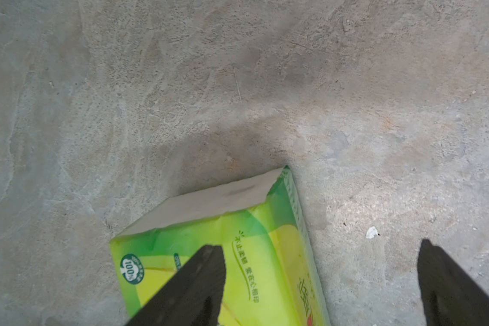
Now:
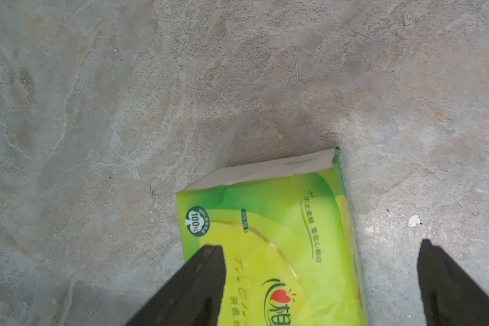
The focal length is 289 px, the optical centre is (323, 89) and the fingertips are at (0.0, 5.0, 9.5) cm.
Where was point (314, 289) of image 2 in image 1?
out of view
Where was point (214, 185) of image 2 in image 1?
[147, 229]
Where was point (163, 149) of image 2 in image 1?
[113, 181]
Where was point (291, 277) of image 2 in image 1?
[230, 319]
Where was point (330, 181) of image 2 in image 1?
[261, 218]
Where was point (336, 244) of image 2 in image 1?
[274, 281]
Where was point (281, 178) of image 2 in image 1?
[211, 218]
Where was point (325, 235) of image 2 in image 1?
[261, 273]
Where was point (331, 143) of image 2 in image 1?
[281, 161]
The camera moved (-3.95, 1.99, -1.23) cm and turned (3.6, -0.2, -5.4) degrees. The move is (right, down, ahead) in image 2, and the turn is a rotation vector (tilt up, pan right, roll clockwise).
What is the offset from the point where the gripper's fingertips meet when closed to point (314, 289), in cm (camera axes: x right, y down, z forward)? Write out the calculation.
In image 1: out of view, so can't triangulate
Depth by eye: about 15.0 cm
Right of the camera: about -0.5 cm
Down from the camera: about 9.7 cm
From the fingertips = (right, down, depth) - fingertips = (-0.5, 9.7, 15.0) - (0.0, 5.0, 9.5) = (-0.5, 4.7, 5.5) cm
Would the fingertips close on that exact spot? no
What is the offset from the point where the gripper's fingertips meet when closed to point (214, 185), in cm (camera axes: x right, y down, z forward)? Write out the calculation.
In image 1: (147, 229)
Lens distortion: small
With the camera's turn undone = (147, 229) rotated by (-3.6, 0.2, 5.4) degrees = (129, 234)
Parallax in x = 129 - 214 = -85 px
Pixels from centre = 129 - 323 = -194 px
Depth = (focal length * move right - pixels from centre * move ahead) / parallax = (289 * (-3.95) - (-194) * (-1.23)) / (-85) = (-1141.55 - 238.62) / (-85) = -1380.17 / (-85) = 16.2 cm
Right of the camera: about -6.1 cm
Down from the camera: about 5.0 cm
From the fingertips = (right, down, depth) - fingertips = (-6.1, 5.0, 16.2) - (0.0, 5.0, 9.5) = (-6.1, 0.0, 6.7) cm
Would the fingertips close on that exact spot? no
